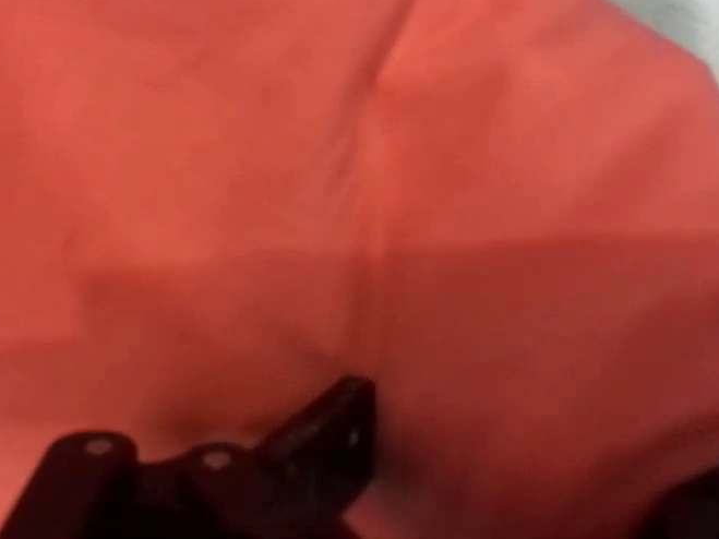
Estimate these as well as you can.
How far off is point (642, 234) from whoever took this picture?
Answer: Roughly 13.6 cm.
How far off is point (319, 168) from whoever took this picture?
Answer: Roughly 15.0 cm.
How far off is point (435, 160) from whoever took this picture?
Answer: Roughly 14.7 cm.
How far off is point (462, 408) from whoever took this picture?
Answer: Roughly 15.1 cm.
